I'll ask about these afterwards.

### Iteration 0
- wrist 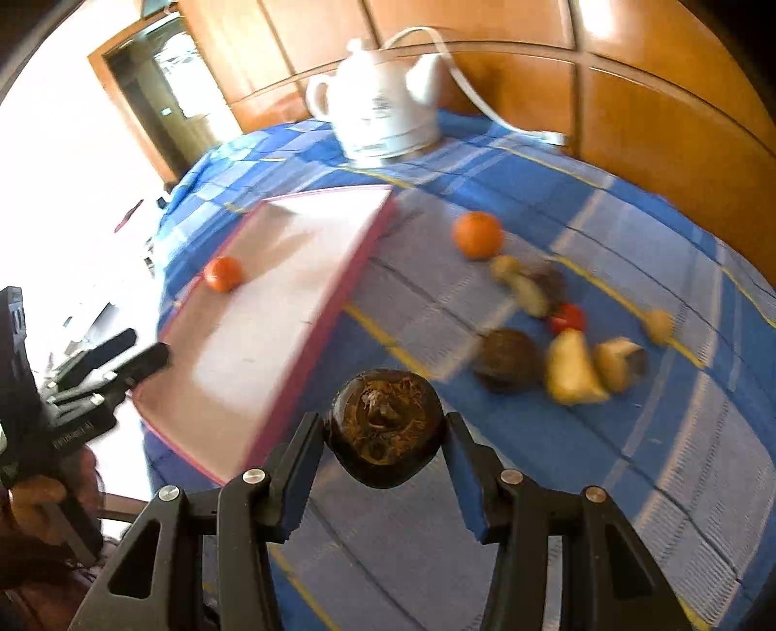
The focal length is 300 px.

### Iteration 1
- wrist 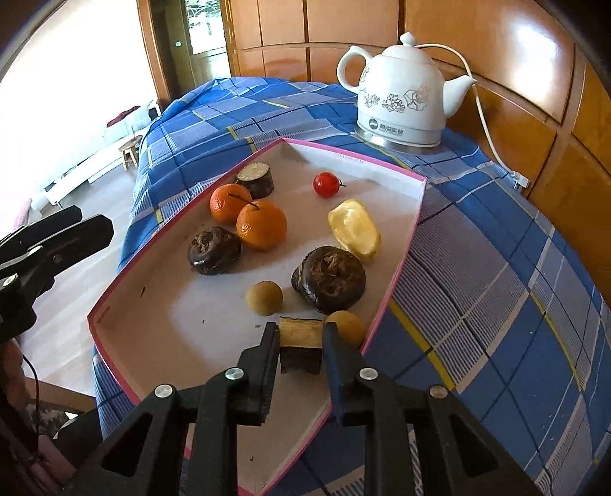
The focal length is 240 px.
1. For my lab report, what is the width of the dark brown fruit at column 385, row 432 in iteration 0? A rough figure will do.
0.05 m.
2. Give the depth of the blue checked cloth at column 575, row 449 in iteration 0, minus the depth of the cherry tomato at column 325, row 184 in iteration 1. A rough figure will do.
-0.08 m.
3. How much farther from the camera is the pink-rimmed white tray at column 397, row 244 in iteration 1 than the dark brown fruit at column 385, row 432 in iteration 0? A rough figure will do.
0.09 m.
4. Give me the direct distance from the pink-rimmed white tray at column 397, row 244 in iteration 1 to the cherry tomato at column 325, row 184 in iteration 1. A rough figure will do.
0.09 m.
